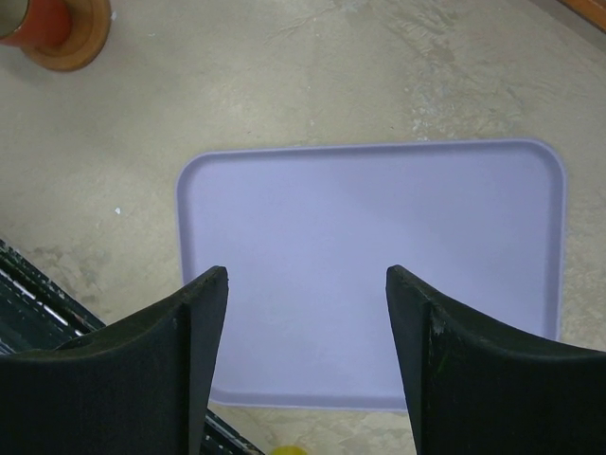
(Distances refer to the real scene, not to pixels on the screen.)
What distance is there between the spot at pixel [99, 186] and the spot at pixel [121, 233]?
4.6 centimetres
Looking at this photo, what's the depth of the spot at pixel [54, 87]?
32.4 centimetres
Where along the depth axis is the spot at pixel [385, 102], counting from the camera?
29.6 centimetres
Check: the spot at pixel [383, 123] nearer than 16 centimetres to camera? Return a boolean.
false
Depth of the spot at pixel [99, 186] from the viewer?
33.1 centimetres
